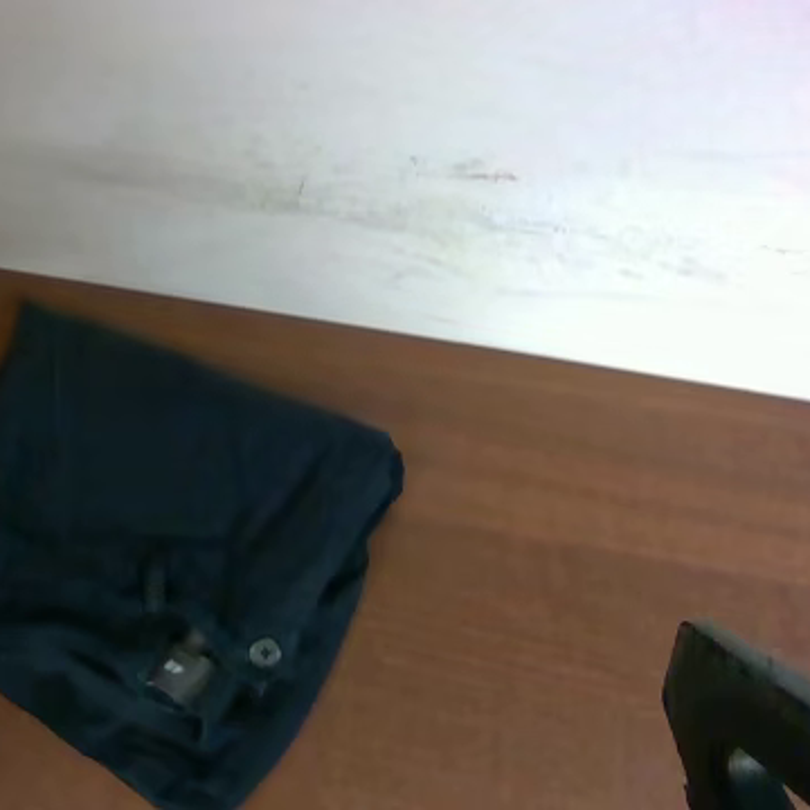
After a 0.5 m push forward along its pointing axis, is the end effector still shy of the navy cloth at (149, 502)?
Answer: no
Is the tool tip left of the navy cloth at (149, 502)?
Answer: no
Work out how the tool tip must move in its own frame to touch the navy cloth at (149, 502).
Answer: 0.110 m to the left, 0.191 m down, 0.326 m forward
